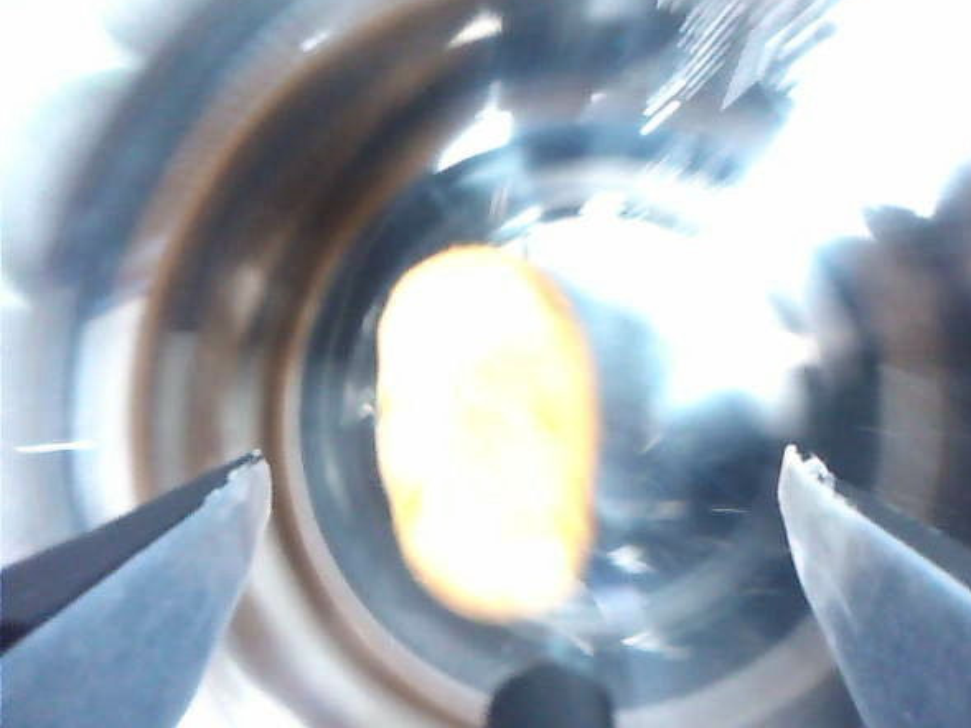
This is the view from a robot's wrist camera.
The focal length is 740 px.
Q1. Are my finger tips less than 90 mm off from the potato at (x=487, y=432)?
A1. Yes

